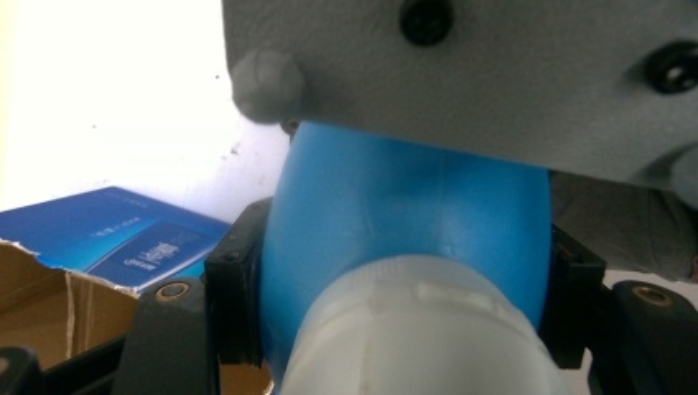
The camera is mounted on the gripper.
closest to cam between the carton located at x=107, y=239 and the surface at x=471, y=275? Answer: the surface at x=471, y=275
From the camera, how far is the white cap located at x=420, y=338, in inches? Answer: approx. 1.9 in
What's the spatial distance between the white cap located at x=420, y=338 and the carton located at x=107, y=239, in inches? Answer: approx. 12.3 in
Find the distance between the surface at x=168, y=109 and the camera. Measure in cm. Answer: approx. 36.8 cm
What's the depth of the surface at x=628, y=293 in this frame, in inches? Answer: approx. 2.8 in
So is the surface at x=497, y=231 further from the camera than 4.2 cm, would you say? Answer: yep
